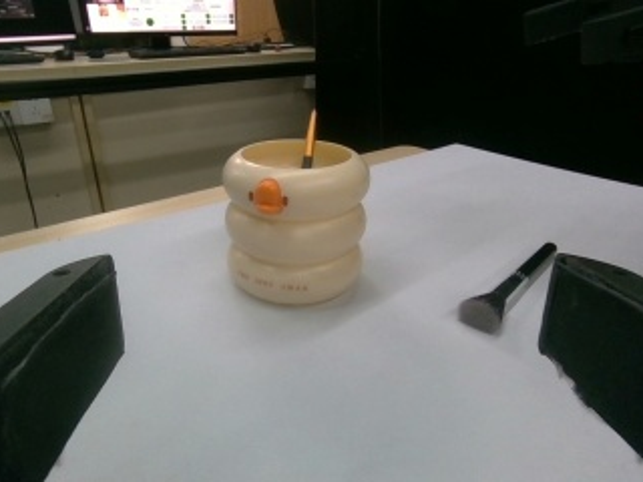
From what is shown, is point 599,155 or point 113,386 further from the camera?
point 599,155

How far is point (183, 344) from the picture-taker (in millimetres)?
268

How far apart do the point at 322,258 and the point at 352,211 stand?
0.124ft

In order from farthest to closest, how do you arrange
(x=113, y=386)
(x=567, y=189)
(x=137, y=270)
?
(x=567, y=189) > (x=137, y=270) > (x=113, y=386)

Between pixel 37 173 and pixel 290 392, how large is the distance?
1369mm

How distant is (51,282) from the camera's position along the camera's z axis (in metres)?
0.077

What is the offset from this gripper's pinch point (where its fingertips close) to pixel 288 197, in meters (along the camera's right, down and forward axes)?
(-0.021, -0.034, 0.152)

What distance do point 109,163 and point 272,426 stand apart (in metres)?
1.436

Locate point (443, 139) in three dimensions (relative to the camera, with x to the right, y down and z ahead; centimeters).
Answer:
(38.1, -32.1, 141.4)

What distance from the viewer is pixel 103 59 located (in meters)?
1.468

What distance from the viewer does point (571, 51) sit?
1.036m

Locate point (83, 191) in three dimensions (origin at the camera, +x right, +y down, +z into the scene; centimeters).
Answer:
(-79.0, -16.3, 138.3)

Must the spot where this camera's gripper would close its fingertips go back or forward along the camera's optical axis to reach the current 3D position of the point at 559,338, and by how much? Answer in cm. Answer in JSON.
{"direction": "back", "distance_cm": 3.5}

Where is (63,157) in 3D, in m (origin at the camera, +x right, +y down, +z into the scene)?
(-0.812, -0.262, 1.304)

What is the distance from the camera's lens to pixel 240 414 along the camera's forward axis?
0.223 m

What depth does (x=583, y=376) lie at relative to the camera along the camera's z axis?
0.246ft

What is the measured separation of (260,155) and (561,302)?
0.275m

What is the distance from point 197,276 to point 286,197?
4.77 inches

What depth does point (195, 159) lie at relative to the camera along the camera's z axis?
1639 mm

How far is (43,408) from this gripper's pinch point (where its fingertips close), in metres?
0.068

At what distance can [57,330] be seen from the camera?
0.231ft

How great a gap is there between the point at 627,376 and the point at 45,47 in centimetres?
189.2

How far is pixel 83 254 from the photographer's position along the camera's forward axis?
36.3 centimetres

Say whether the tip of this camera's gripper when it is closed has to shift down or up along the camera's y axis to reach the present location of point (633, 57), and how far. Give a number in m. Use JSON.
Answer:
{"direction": "up", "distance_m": 0.109}

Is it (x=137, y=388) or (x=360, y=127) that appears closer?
(x=137, y=388)

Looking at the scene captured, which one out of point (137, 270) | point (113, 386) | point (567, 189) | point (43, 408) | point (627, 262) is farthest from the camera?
point (567, 189)

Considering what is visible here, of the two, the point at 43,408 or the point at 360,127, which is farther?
the point at 360,127
